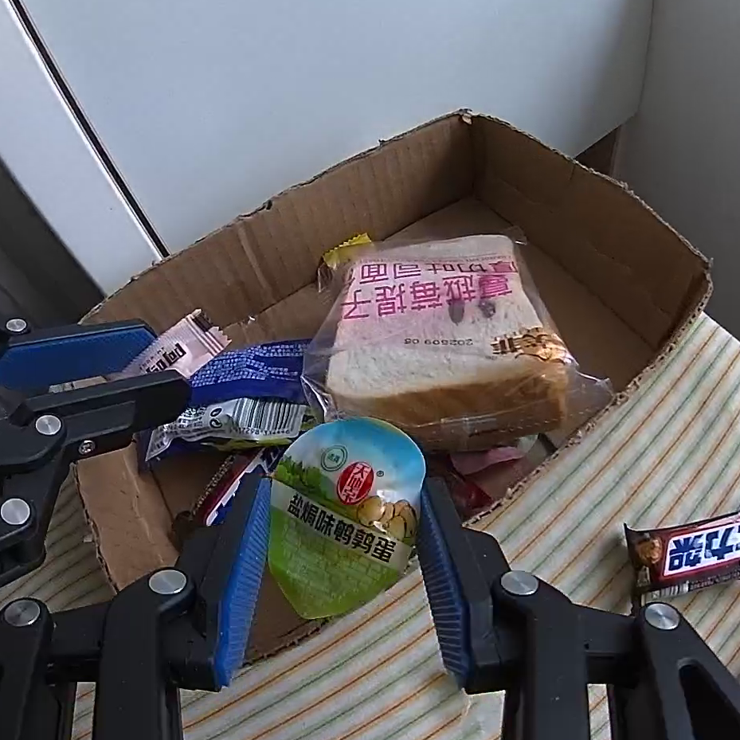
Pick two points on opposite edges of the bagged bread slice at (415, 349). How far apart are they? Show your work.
True size ≈ 8.7 cm
Edge pixels: (306, 365), (554, 330)
Apparent size = sqrt((554 - 306)^2 + (365 - 330)^2) = 250 px
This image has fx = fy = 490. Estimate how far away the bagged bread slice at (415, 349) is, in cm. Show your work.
Depth = focal length * true size / apparent size = 490 * 8.7 / 250 = 17.1 cm
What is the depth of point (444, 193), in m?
0.273
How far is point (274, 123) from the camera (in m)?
0.253
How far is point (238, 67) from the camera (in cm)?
21.6
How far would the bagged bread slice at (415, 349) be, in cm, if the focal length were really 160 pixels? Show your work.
Depth = focal length * true size / apparent size = 160 * 8.7 / 250 = 5.6 cm
